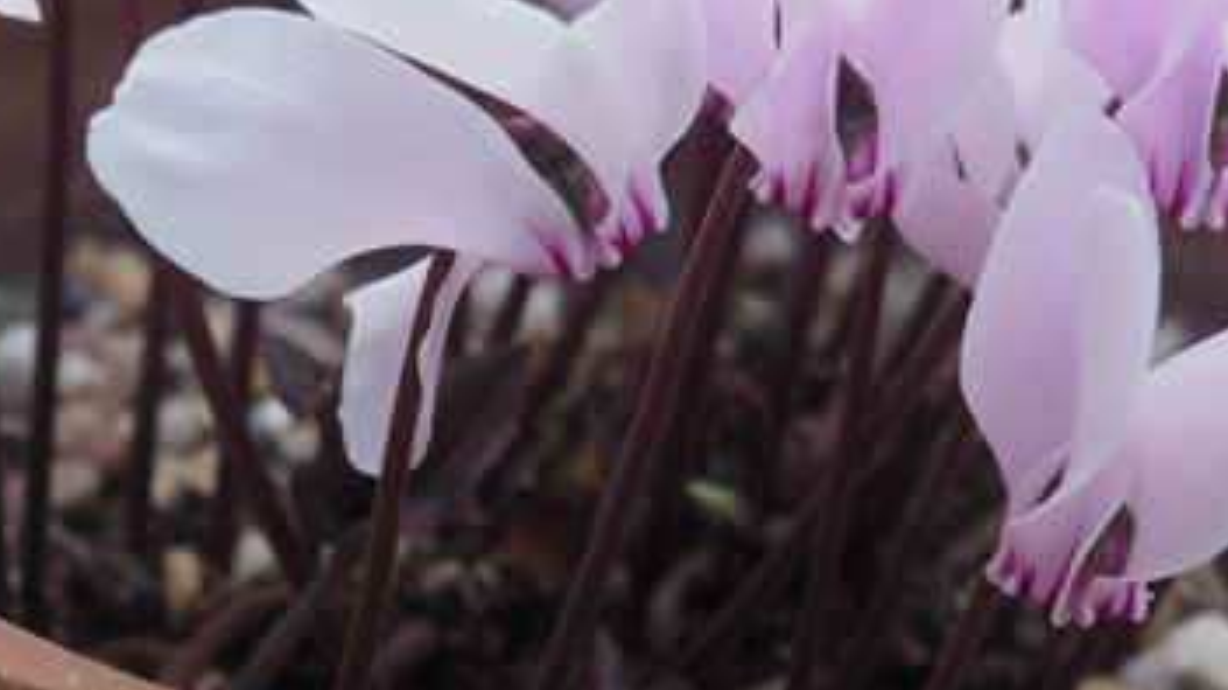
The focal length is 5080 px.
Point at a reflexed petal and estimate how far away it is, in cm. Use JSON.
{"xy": [309, 159], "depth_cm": 28.7}
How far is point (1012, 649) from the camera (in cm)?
38.5
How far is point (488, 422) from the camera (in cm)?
32.6
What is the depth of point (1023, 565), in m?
0.296
